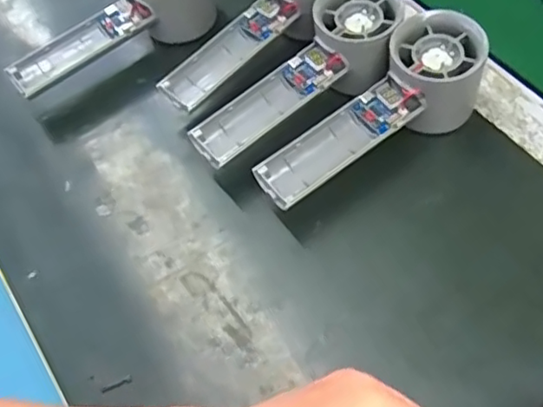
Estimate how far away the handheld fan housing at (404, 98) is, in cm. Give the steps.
Endpoints: (284, 210), (475, 22)
Actual size ≈ 16.7 cm
Apparent size = √((475 − 284)² + (210 − 22)²) = 268 px
Focal length ≈ 610 px
Distance from the camera = focal length × actual size ÷ apparent size = 610 × 16.7 ÷ 268 = 38.0 cm
